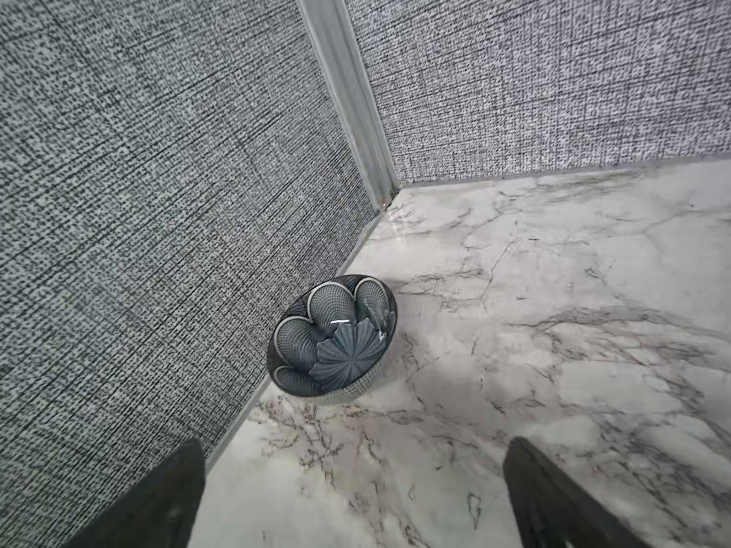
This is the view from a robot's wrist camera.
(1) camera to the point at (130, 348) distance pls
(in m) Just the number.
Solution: 0.274
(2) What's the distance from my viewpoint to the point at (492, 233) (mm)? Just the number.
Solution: 343
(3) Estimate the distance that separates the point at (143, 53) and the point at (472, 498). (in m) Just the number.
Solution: 0.411
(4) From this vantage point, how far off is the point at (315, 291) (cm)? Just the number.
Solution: 29.3
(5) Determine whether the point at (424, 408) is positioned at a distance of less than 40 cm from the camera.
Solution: yep
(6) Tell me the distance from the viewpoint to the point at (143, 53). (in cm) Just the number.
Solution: 26.4
